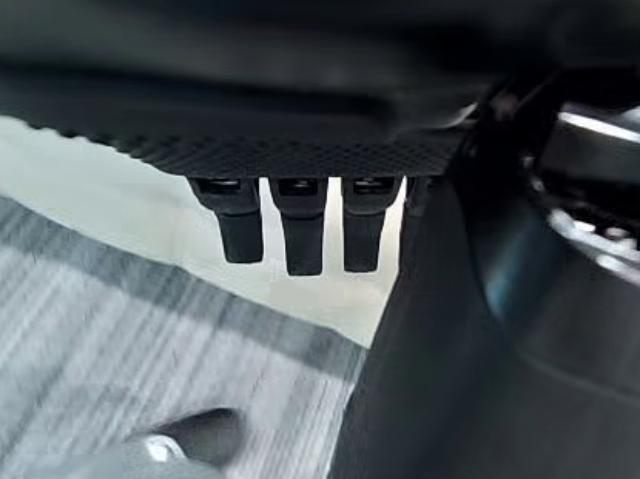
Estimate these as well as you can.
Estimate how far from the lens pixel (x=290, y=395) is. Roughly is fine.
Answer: 0.64 m
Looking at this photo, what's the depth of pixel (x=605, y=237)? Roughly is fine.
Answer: 0.05 m
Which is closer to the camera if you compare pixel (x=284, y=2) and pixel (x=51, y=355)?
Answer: pixel (x=284, y=2)
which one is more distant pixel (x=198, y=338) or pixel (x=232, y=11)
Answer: pixel (x=198, y=338)
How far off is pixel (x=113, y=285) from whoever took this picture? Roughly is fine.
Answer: 0.63 m
